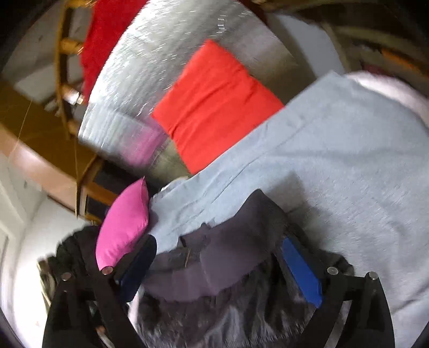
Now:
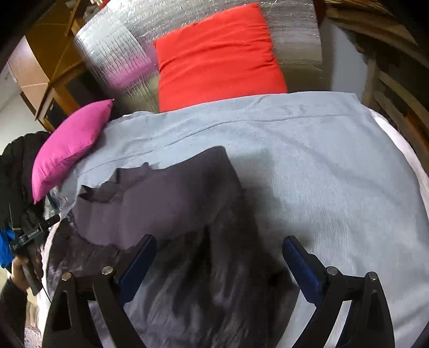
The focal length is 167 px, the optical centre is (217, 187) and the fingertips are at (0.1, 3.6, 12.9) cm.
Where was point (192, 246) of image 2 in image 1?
[267, 272]
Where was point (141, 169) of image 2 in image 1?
[202, 229]
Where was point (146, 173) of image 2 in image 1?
[208, 231]
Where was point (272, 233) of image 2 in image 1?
[321, 237]
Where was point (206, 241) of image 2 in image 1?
[276, 263]
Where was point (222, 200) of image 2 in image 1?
[274, 230]
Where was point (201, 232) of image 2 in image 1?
[269, 259]
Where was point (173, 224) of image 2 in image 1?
[247, 263]
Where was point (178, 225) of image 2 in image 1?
[250, 261]
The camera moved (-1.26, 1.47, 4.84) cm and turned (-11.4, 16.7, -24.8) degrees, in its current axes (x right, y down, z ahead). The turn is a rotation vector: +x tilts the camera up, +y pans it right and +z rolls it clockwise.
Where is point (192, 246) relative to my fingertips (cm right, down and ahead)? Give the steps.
In image 1: (267, 272)
Lens distortion: too large to triangulate
Depth by eye: about 15.2 cm
Right of the camera: about -2.4 cm
Down from the camera: about 5.7 cm
From the fingertips = (right, down, depth) - fingertips = (-2.4, 5.7, 15.2) - (0.1, 3.6, 12.9) = (-2.5, 2.1, 2.3) cm
Between the fingers? no
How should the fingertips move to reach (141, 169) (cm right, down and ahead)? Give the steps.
In image 1: (202, 229)
Lens distortion: small
Corrected for the turn = (202, 229) rotated by (11.4, -16.7, 24.8) degrees = (142, 176)
Shift in y = 176 - 169 = 7 px, too small to triangulate
Depth by eye: about 28.4 cm
Right of the camera: about -14.1 cm
Down from the camera: about -3.3 cm
From the fingertips = (right, down, depth) - fingertips = (-14.1, -3.3, 28.4) - (0.1, 3.6, 12.9) = (-14.2, -6.9, 15.5) cm
Between the fingers? no
